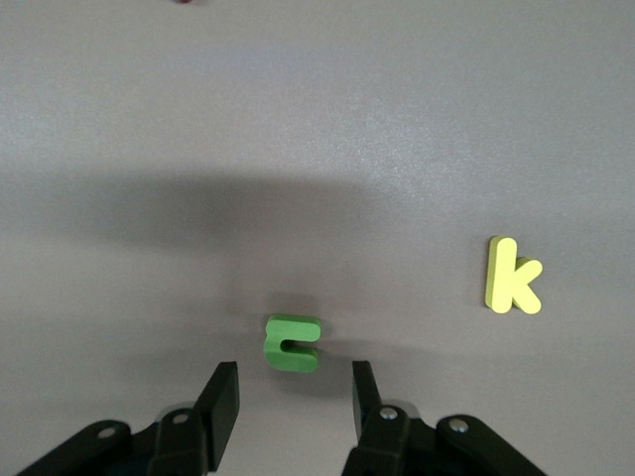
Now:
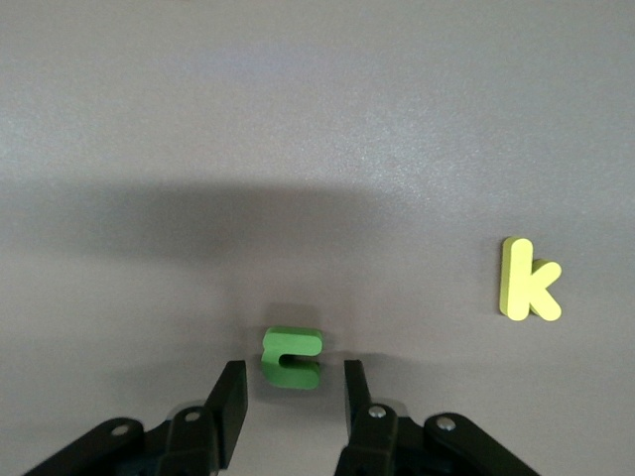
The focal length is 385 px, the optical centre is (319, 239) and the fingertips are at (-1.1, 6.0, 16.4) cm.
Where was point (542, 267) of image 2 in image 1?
[525, 264]
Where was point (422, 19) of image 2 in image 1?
[421, 31]
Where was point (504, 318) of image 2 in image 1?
[489, 311]
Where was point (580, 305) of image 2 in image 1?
[559, 300]
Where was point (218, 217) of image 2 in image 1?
[226, 211]
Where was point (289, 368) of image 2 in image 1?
[290, 353]
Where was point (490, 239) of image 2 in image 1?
[478, 237]
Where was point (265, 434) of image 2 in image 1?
[266, 413]
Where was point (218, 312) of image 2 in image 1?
[224, 299]
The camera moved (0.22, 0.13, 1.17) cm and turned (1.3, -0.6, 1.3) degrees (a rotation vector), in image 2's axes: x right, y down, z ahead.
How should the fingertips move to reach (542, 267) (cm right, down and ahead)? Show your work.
In image 1: (525, 264)
Lens distortion: small
Without the rotation = (525, 264) rotated by (-1.3, 0.6, -1.3) degrees = (531, 268)
Parallax in x = 531 - 542 = -11 px
Pixels from centre = 531 - 319 = 212 px
Depth = (focal length * move right - pixels from centre * move ahead) / parallax = (385 * 0.22 - 212 * 1.17) / (-11) = (84.7 - 248.04) / (-11) = -163.34 / (-11) = 14.8 cm
Right of the camera = (x - centre x) * depth / focal length = (542 - 319) * 14.8 / 385 = 8.6 cm
Down from the camera = (y - centre y) * depth / focal length = (267 - 239) * 14.8 / 385 = 1.1 cm
Offset = (right, down, depth) - fingertips = (8.6, 1.1, 14.8) - (-1.1, 6.0, 16.4) = (9.7, -4.9, -1.6) cm
Between the fingers? no
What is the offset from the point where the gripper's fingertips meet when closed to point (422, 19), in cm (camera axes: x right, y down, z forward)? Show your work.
In image 1: (421, 31)
Lens distortion: small
Without the rotation = (421, 31) rotated by (-1.3, 0.6, -1.3) degrees = (419, 39)
Parallax in y = 39 - 19 = 20 px
Pixels from centre = 39 - 239 = -200 px
Depth = (focal length * move down - pixels from centre * move ahead) / parallax = (385 * 0.13 - (-200) * 1.17) / 20 = (50.05 - (-234)) / 20 = 284.05 / 20 = 14.2 cm
Right of the camera = (x - centre x) * depth / focal length = (422 - 319) * 14.2 / 385 = 3.8 cm
Down from the camera = (y - centre y) * depth / focal length = (19 - 239) * 14.2 / 385 = -8.1 cm
Offset = (right, down, depth) - fingertips = (3.8, -8.1, 14.2) - (-1.1, 6.0, 16.4) = (4.9, -14.1, -2.2) cm
Between the fingers? no
